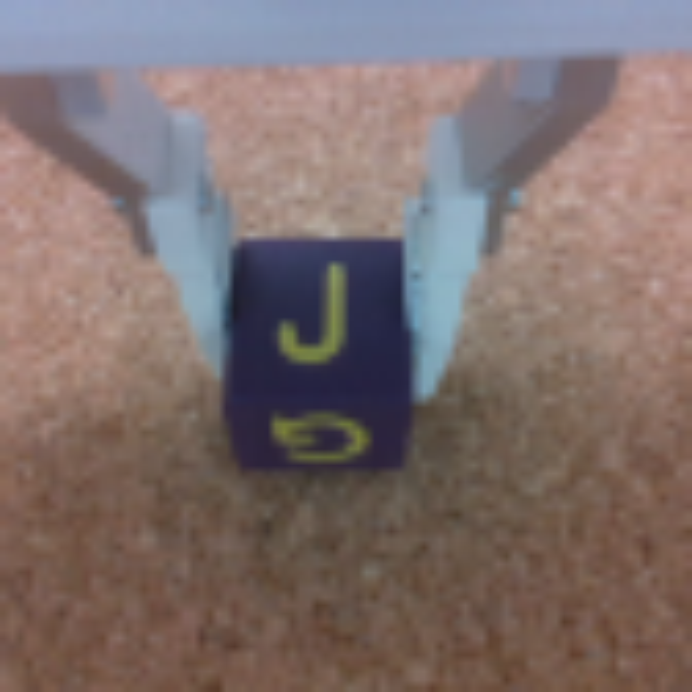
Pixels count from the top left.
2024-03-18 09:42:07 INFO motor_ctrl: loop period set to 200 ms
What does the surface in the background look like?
Speckled brown, like cork
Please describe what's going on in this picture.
A gripper with two pale fingers is positioned around a dark purple block. The block has yellow markings, including a letter J on its top face. It is over a speckled brown surface, and the image is somewhat blurry.
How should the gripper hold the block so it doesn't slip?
Close both fingers evenly on opposite flat sides of the block and keep it level.
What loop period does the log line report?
200 ms
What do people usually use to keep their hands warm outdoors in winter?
Gloves or mittens
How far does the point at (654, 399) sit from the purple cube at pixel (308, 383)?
8.4 centimeters.
